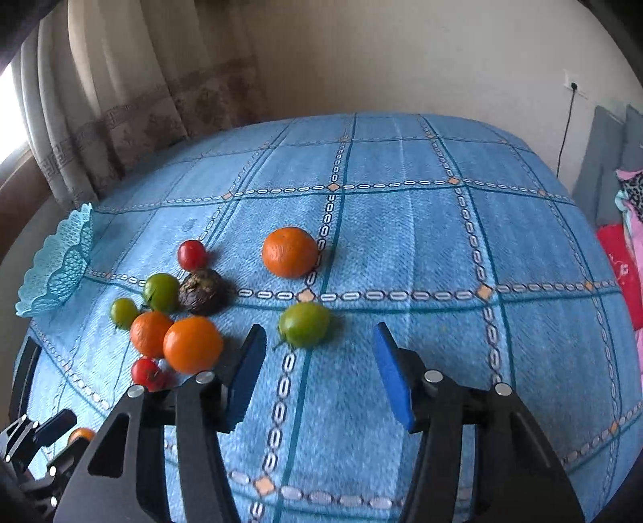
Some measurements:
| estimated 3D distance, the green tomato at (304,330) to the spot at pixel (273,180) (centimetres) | 20.0 |
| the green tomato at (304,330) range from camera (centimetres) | 13.6 |
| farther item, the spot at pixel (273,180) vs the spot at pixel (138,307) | spot at pixel (273,180) |
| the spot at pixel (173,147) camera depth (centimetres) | 47.9 |
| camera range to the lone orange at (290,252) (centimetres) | 16.8 |
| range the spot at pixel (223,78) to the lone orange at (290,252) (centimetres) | 91.9 |
